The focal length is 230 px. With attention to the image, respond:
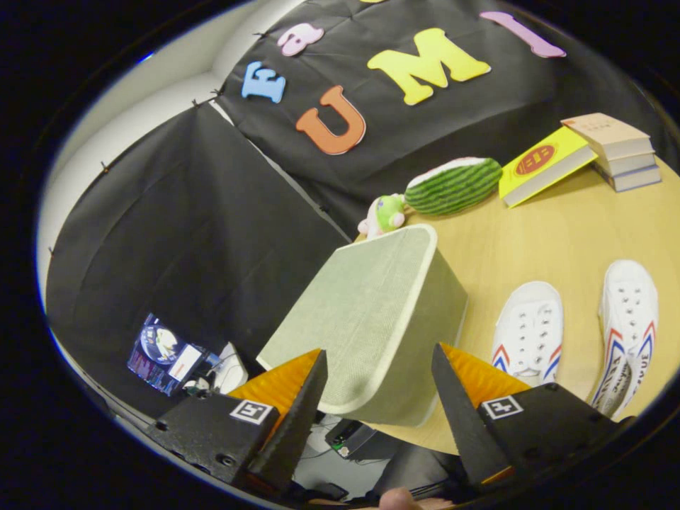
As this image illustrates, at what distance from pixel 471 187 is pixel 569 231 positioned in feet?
0.931

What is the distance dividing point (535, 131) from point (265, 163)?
1183 mm

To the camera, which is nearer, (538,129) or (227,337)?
(538,129)

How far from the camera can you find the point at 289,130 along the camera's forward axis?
0.882m

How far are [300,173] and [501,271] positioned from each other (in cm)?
97.3

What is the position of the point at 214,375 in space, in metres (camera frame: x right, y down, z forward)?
(-0.691, 0.692, 0.880)

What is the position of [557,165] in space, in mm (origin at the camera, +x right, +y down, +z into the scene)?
(425, -218, 261)

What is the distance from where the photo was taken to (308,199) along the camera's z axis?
116.9 cm

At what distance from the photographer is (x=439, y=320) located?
24.5 centimetres

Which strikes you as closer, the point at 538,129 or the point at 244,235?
the point at 538,129

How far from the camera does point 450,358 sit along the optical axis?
0.358 ft

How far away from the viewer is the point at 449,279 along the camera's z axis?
27.5cm

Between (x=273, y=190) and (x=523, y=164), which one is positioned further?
(x=273, y=190)

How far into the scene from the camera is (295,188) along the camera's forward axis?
3.712 ft

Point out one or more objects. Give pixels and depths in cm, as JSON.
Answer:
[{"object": "watermelon-shaped cushion", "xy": [452, 186], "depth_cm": 49.4}, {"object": "storage box", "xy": [371, 319], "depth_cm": 22.3}, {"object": "small plush toy", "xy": [383, 213], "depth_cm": 68.3}, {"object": "yellow book", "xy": [545, 166], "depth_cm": 29.0}, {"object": "round wooden table", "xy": [555, 233], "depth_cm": 26.7}]

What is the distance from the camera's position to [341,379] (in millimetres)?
180

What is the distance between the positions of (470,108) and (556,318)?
711mm

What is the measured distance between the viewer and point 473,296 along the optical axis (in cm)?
33.3
